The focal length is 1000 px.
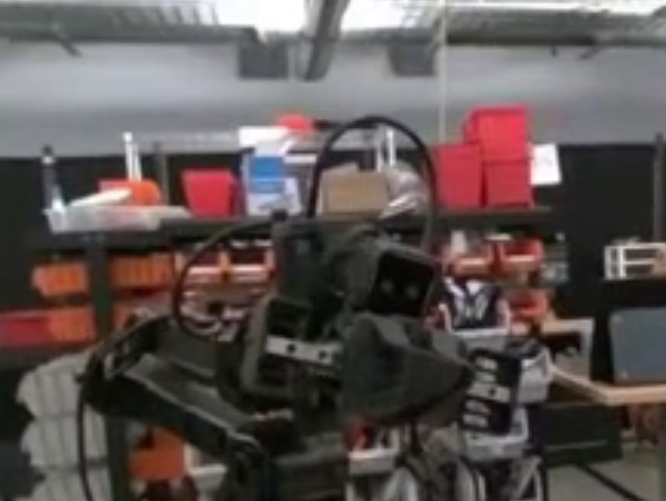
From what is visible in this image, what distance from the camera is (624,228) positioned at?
483.9cm

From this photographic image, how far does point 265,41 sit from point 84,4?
810 millimetres

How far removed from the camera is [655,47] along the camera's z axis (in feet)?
16.155

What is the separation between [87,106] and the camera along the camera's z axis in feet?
16.847

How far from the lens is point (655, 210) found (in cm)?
482.9

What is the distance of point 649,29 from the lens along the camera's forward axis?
4.824m

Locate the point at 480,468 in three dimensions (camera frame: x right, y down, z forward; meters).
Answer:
(0.357, 0.529, 2.370)

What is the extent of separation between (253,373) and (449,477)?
6.234 ft

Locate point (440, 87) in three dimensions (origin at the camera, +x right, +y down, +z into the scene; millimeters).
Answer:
(548, -796, 5019)

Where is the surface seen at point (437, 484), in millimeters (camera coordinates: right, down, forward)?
(253, 566, 2385)

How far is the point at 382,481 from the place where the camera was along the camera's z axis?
2376 mm

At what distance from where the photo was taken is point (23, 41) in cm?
519.4

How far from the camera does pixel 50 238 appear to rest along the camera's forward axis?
2.771 meters

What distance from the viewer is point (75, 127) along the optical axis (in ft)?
16.785

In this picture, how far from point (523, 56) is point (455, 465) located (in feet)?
10.088

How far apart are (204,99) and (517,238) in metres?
3.024

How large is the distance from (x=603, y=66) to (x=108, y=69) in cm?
237.4

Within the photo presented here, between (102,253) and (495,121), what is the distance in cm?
104.8
